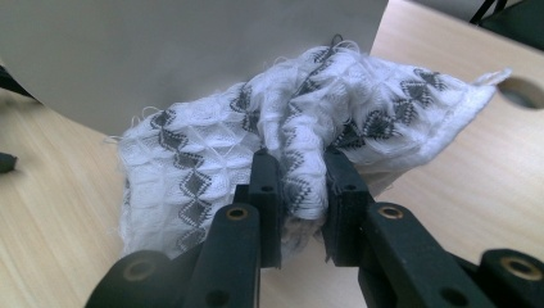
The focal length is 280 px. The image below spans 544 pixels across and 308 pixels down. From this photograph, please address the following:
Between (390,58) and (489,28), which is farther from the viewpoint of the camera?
(489,28)

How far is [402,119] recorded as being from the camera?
0.313 feet

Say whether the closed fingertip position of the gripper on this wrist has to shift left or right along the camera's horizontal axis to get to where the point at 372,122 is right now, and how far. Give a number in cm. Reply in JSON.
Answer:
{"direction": "right", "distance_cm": 2.6}

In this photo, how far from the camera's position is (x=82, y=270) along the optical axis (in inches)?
7.64

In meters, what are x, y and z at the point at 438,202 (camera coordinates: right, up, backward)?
(0.136, -0.039, -0.226)

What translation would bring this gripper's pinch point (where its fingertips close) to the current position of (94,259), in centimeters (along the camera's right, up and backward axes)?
(-13.6, -7.0, -8.6)

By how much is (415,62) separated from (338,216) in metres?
0.317

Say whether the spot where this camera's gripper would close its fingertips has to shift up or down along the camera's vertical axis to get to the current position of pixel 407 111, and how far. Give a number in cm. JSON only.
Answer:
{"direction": "up", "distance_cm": 2.1}

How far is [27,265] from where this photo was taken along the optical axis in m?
0.196

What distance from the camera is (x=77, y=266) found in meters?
0.196

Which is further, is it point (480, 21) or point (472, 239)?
point (480, 21)

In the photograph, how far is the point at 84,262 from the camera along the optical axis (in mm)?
197

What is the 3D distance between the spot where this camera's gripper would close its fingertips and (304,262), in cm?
11.3

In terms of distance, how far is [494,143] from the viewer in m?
0.258

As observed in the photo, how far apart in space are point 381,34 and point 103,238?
0.372 meters

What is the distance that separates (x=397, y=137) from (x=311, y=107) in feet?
0.104

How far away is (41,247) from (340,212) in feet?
0.767

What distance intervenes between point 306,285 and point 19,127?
29.7 cm

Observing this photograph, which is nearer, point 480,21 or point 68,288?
point 68,288

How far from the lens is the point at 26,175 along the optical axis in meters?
0.236

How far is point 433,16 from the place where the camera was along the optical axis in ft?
1.239

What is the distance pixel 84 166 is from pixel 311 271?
20.9 centimetres

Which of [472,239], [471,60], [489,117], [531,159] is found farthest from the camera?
[471,60]

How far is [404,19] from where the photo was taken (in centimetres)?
37.3

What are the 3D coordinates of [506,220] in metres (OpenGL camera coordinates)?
(0.184, -0.052, -0.217)

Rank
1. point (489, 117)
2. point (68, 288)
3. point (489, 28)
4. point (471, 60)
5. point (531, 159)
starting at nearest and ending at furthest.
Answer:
point (68, 288) → point (531, 159) → point (489, 117) → point (471, 60) → point (489, 28)

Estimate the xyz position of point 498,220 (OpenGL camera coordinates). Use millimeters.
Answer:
(178, -52, -217)
